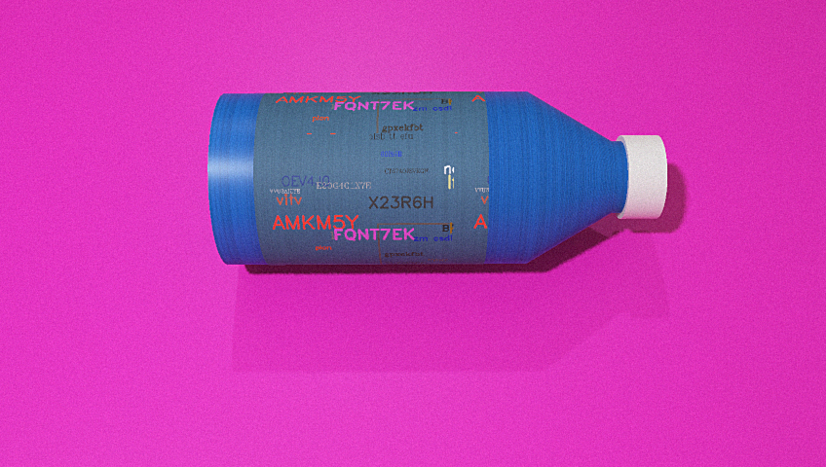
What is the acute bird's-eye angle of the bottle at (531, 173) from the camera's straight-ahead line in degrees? 89 degrees
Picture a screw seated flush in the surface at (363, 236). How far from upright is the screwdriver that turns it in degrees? 74 degrees
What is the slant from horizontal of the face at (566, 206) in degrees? 64 degrees
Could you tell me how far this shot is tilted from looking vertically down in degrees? 31 degrees
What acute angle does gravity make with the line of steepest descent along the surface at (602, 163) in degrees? 55 degrees
